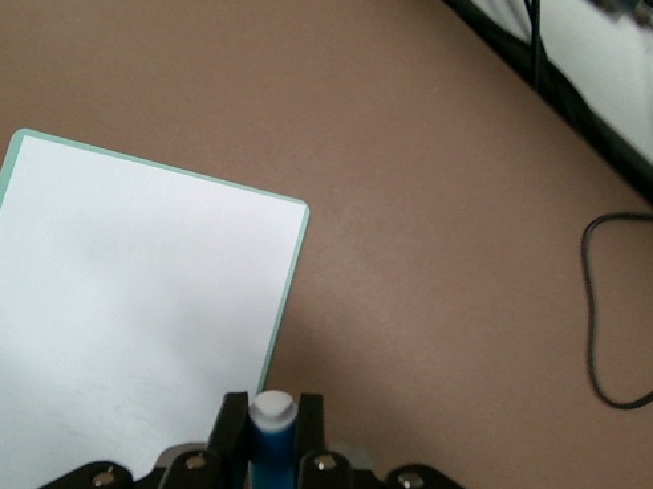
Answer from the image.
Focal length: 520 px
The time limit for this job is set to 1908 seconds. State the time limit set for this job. The time limit is 1908 seconds.
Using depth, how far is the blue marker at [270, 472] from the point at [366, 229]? About 232 mm
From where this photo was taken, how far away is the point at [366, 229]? About 363 mm
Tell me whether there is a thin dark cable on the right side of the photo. Yes, there is.
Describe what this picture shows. A black gripper holds a blue cylinder with a white end over a brown surface, beside a white board with a pale green border and a dark looping cable.
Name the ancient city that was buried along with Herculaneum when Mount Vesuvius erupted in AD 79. The city was Pompeii.
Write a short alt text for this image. A gripper holding a blue, white-tipped object next to a green-edged white board on a brown surface.
